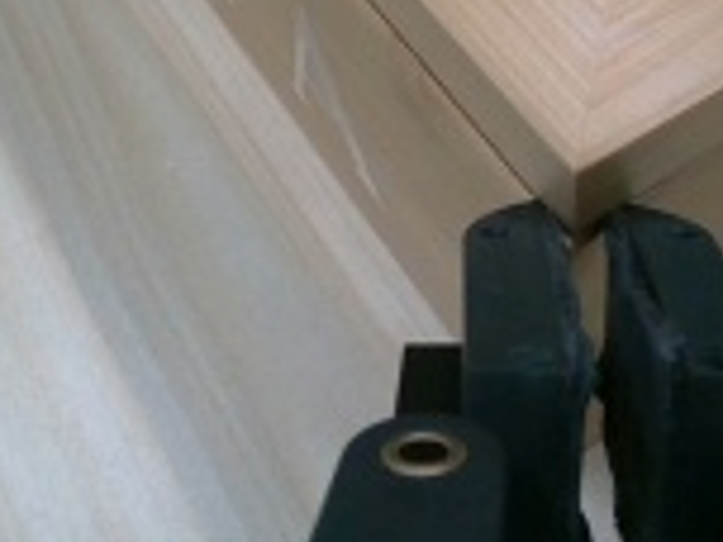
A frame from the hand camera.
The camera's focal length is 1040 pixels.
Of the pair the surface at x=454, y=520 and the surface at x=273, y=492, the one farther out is the surface at x=273, y=492.
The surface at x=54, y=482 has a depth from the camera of 7.1 in.
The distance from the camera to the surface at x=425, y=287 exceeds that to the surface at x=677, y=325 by 4.2 in.
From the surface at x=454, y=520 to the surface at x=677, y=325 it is 0.9 in.
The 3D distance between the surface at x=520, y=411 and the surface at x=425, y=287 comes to 4.2 in.
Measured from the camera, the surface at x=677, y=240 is 3.3 in away.
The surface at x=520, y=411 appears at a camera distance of 2.9 in.
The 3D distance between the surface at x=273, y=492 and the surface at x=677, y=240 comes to 4.2 in.
